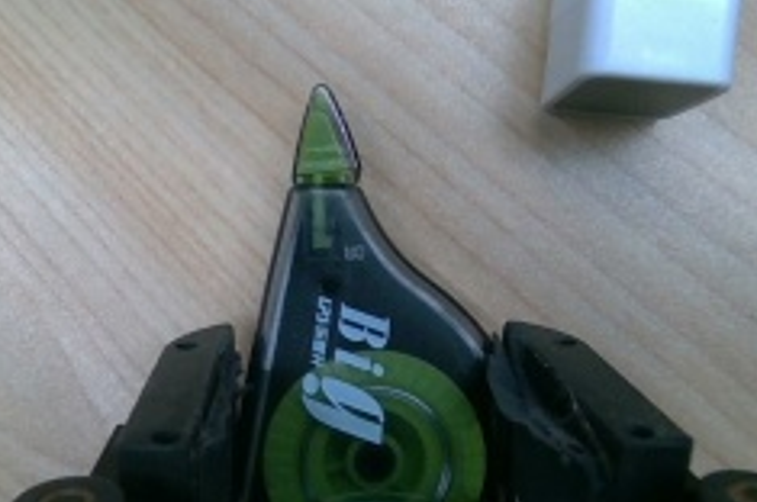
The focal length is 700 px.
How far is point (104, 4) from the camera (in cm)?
10.7
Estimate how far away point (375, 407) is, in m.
0.082
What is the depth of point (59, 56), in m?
0.108
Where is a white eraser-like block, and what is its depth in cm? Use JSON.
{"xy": [645, 24], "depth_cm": 8.8}
